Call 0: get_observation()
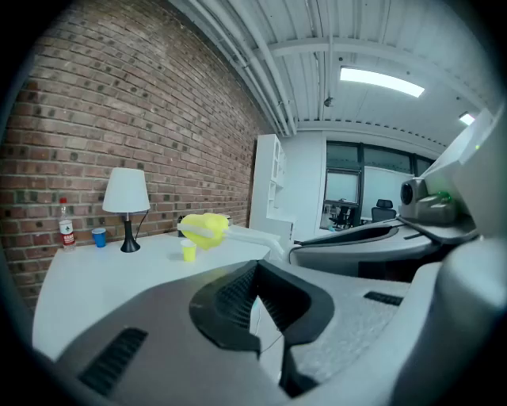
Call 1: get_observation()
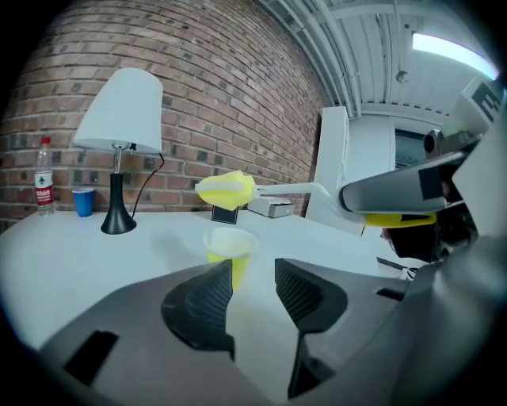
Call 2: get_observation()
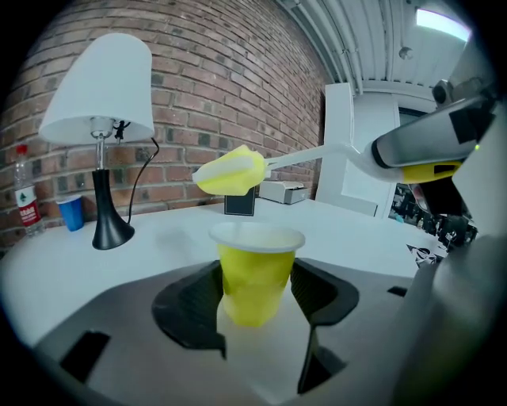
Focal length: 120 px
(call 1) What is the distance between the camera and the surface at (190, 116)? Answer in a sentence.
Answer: As far as I can tell, the surface at (190, 116) is 0.4 meters from the camera.
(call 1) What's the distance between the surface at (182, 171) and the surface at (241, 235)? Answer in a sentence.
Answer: As the crow flies, the surface at (182, 171) to the surface at (241, 235) is 0.4 meters.
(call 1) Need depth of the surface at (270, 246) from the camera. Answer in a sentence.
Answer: In camera coordinates, the surface at (270, 246) has a depth of 0.3 meters.
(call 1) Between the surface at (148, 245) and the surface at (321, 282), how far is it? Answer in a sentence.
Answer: The direct distance between the surface at (321, 282) and the surface at (148, 245) works out to 0.3 meters.
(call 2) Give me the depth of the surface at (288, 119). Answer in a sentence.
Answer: Looking through the camera, the surface at (288, 119) is about 0.7 meters away.
